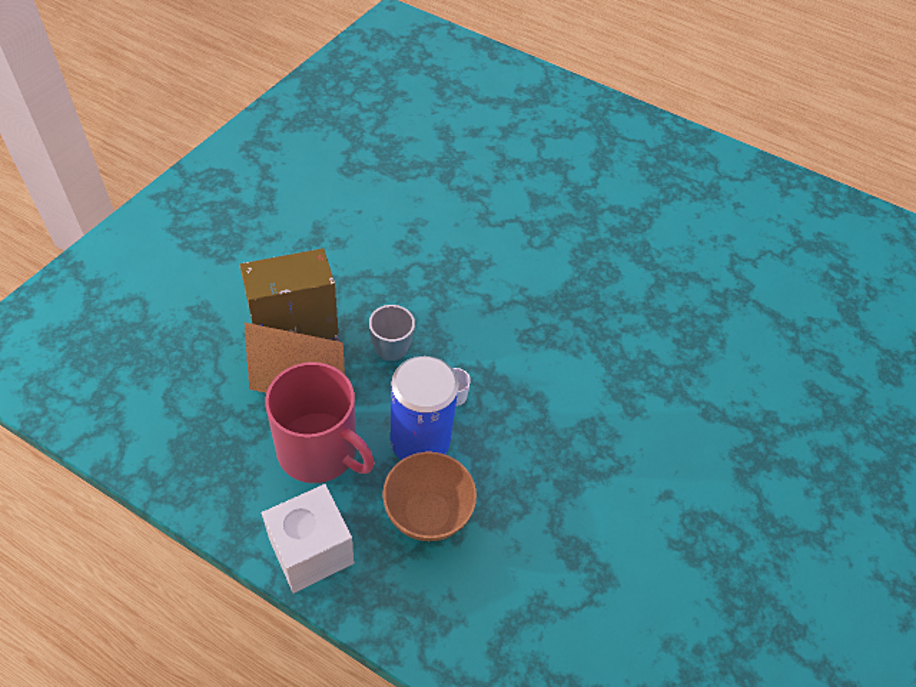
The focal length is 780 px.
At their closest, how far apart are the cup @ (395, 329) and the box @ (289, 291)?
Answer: about 35 mm
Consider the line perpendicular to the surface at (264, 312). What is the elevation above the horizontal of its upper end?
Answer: about 0 deg
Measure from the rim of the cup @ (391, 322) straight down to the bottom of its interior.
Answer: about 48 mm
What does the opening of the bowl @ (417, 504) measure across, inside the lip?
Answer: about 88 mm
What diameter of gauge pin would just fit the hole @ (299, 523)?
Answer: about 31 mm
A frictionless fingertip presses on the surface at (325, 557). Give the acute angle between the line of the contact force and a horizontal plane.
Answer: about 1 deg
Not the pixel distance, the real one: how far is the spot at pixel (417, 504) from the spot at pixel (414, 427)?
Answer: about 92 mm
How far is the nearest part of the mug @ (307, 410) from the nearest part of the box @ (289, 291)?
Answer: about 70 mm
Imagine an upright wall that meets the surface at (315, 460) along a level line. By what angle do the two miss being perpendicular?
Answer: about 90 deg
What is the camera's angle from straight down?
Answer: about 36 deg
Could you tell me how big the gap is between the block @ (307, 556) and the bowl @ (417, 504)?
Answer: about 43 mm
